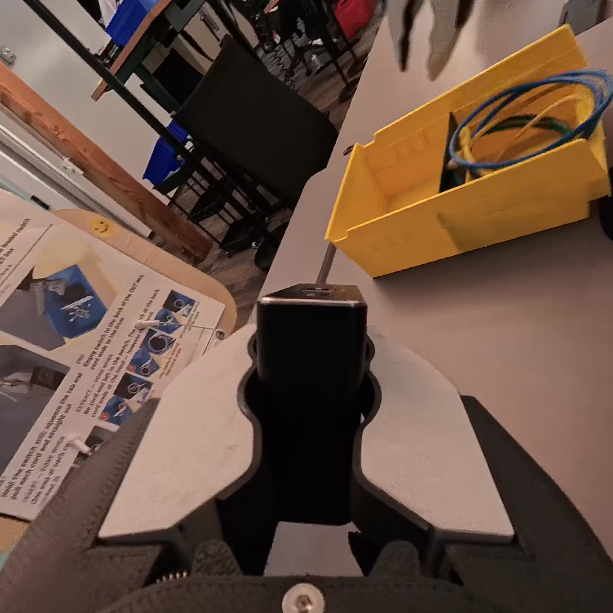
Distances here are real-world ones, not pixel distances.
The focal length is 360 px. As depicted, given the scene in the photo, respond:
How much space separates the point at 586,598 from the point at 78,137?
3.31 m

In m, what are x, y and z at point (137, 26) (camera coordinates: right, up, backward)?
(-0.865, 1.406, -2.113)

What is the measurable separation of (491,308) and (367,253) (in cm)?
17.8

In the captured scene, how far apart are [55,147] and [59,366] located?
290.9 cm

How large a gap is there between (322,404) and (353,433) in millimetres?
12

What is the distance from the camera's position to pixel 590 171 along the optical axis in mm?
343

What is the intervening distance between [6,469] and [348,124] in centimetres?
105.5

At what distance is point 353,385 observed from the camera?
91 mm

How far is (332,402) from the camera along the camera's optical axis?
9.2 cm

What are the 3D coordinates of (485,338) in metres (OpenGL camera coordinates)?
(0.190, -0.037, -0.377)

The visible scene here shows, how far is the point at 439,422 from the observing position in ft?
0.27

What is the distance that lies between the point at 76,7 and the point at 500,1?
587.0 centimetres

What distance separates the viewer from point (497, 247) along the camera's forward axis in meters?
0.44

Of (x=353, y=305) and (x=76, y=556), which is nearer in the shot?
(x=76, y=556)

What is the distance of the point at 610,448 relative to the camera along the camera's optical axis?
0.26 meters

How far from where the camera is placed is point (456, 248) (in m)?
0.46

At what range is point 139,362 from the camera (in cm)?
40.4

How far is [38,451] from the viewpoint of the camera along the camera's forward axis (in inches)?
13.07

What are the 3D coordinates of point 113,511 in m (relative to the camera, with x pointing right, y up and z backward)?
(-0.035, -0.038, -0.062)
